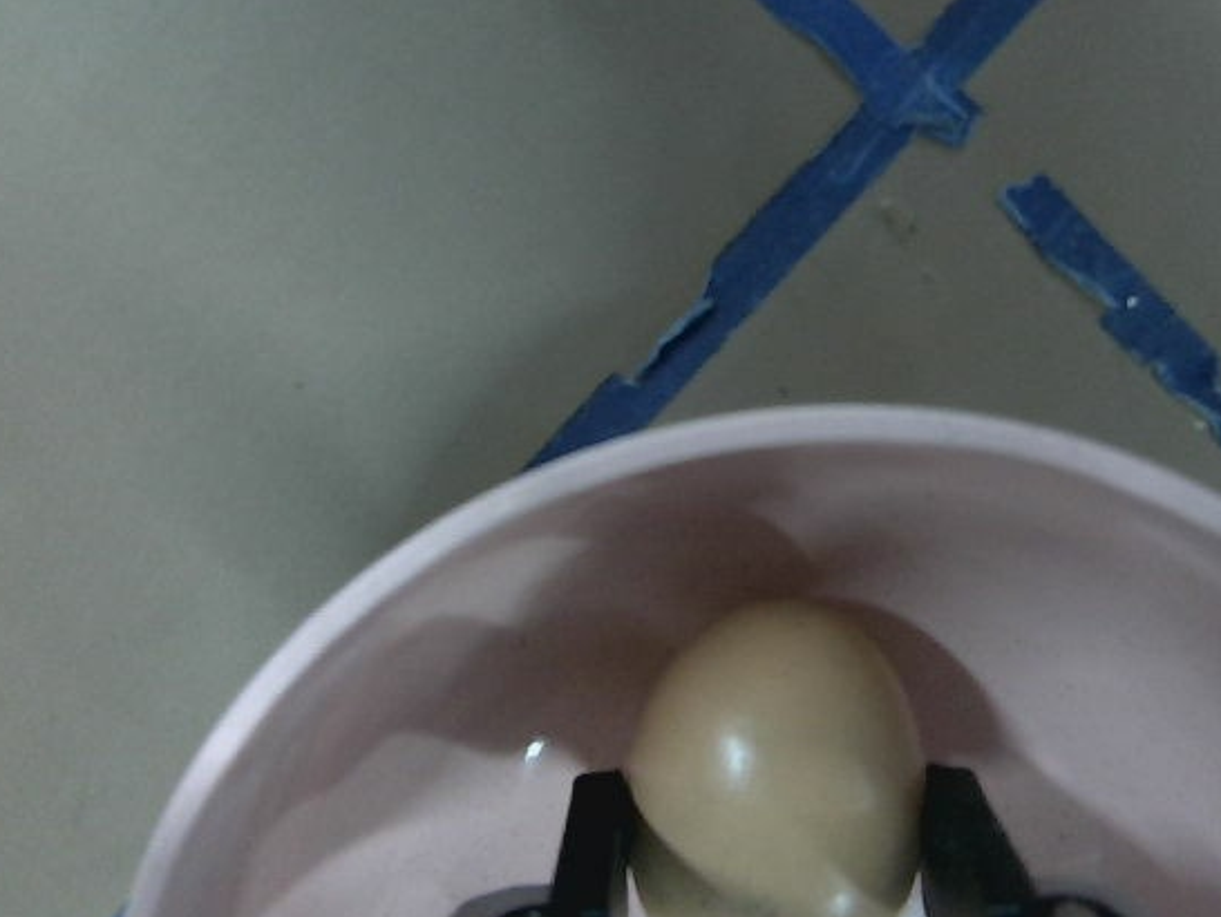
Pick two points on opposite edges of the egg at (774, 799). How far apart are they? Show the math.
True size ≈ 4.0 cm
Edges: (636, 799), (920, 799)
Apparent size = 920 − 636 = 284 px
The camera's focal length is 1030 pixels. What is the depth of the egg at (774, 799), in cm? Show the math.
Distance from the camera = focal length × true size ÷ apparent size = 1030 × 4.0 ÷ 284 = 14.5 cm
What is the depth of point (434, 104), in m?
0.176
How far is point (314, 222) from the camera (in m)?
0.178
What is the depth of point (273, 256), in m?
0.179
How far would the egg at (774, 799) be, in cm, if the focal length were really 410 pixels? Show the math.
Distance from the camera = focal length × true size ÷ apparent size = 410 × 4.0 ÷ 284 = 5.8 cm
